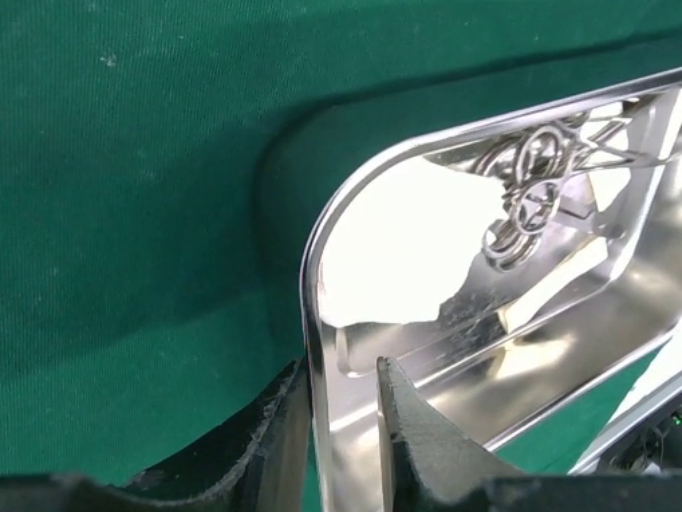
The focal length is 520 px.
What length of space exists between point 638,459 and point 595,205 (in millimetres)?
409

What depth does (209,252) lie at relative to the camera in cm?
15.7

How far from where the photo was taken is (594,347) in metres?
0.273

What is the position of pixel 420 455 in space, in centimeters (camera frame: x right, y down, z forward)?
(1.2, 3.0, 7.8)

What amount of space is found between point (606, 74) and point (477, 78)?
42mm

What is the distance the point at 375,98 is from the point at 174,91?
0.053m

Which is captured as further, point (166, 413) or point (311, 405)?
point (166, 413)

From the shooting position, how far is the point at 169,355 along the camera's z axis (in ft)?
0.550

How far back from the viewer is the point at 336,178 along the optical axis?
0.373ft

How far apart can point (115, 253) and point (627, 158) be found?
0.219 m

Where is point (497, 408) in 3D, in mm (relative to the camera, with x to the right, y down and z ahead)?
(78, 75, 251)

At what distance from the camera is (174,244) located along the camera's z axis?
0.150 meters

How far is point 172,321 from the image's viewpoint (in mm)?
162

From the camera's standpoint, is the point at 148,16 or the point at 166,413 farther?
the point at 166,413

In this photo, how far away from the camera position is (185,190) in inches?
5.65

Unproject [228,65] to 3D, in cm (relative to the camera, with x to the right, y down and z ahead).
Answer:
(-2.8, -4.7, 13.3)

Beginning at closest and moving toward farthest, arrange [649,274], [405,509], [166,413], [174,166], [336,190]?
[405,509]
[336,190]
[174,166]
[166,413]
[649,274]

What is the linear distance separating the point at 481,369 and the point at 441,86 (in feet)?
0.519

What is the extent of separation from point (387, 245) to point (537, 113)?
5.9 cm

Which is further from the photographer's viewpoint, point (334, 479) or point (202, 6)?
point (334, 479)

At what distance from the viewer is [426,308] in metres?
0.195

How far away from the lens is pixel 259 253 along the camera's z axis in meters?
0.166

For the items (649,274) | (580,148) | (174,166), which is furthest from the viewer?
(649,274)
